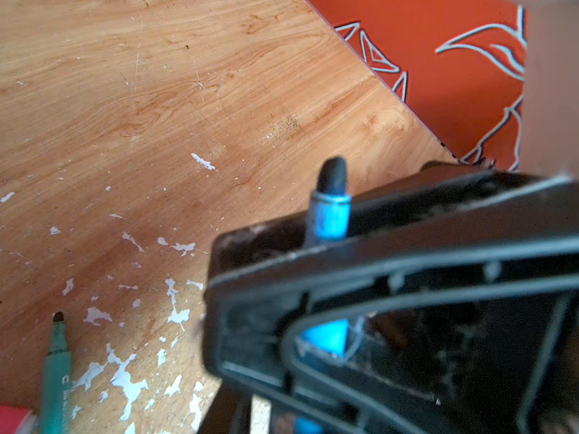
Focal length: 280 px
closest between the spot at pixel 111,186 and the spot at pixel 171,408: spot at pixel 171,408
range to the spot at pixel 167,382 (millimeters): 220
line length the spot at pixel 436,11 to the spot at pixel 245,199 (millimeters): 468
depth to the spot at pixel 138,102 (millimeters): 291
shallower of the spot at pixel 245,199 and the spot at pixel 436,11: spot at pixel 245,199
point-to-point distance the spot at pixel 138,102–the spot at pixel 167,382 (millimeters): 253
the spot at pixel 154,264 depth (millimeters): 244
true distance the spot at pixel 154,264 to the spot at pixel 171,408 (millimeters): 103
